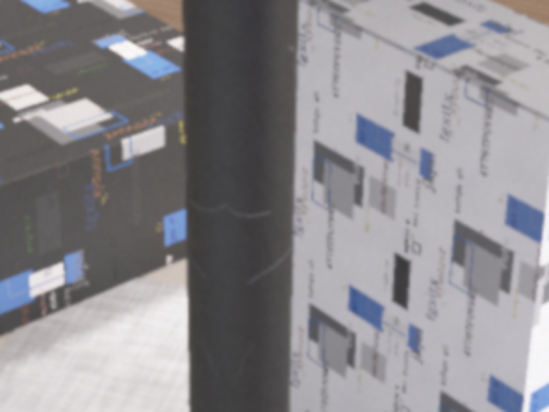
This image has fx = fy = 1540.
**Is the spot at pixel (520, 186) farther from the camera than the box near (2, 156)? Reply YES or NO.**
NO

**I need to know if the spot at pixel (282, 333) is closer than 10 centimeters to the camera. Reply YES or NO.**
NO

**Depth-wise, the spot at pixel (153, 192) or the spot at pixel (336, 203): which comes first?**
the spot at pixel (336, 203)

**Which is closer to the camera if you compare the spot at pixel (266, 309) and the spot at pixel (173, 297)?**
the spot at pixel (266, 309)

**Tell me the distance from the camera to the spot at pixel (101, 286). Answer in cm.**
63.3 centimeters

**Checking: how far is the box near (2, 156) from the spot at pixel (520, 186) (cm)?**
28.8 centimeters

**In three-dimensional space, how far apart are the spot at pixel (266, 309) and the spot at pixel (153, 192) (cm)?**
39.1 centimeters

**Please estimate how far the spot at pixel (282, 333) lies from the spot at pixel (101, 286). Answer in cm.**
39.2 centimeters

